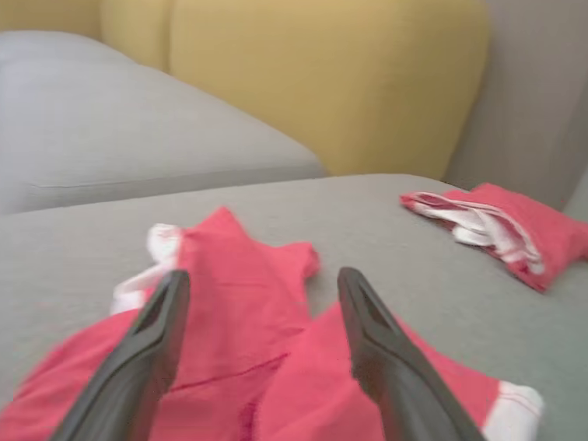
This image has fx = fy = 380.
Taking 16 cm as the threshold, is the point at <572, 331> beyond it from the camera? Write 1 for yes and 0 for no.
1
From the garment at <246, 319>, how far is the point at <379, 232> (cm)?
Somewhere around 22.1 cm.
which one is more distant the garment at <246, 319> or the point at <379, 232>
It's the point at <379, 232>.
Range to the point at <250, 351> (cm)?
Approximately 19.9 cm.
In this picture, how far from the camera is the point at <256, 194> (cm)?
Depth: 45.1 cm.
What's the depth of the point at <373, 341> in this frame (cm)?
Maybe 8.0 cm.
